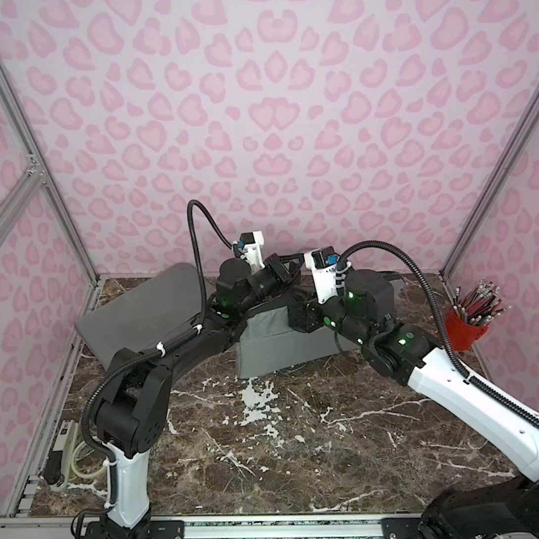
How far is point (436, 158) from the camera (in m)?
0.97
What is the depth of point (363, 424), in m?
0.91
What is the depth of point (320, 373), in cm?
100.3
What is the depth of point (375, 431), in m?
0.90
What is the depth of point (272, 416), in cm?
92.4
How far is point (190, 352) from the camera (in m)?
0.59
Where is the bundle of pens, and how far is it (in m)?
(483, 293), 0.934 m
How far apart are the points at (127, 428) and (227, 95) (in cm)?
75.8
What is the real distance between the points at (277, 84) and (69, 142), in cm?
53.3
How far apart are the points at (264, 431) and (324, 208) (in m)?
0.65
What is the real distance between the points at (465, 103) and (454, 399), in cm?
74.4
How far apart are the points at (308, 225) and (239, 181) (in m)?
0.25
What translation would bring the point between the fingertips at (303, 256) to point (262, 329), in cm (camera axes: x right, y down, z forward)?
-9.3, 16.1, -4.4
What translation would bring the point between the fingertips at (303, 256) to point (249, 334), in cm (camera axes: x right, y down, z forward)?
-12.0, 17.3, -3.8
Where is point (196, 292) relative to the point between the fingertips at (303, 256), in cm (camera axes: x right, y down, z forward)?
-22.0, 8.5, -12.8
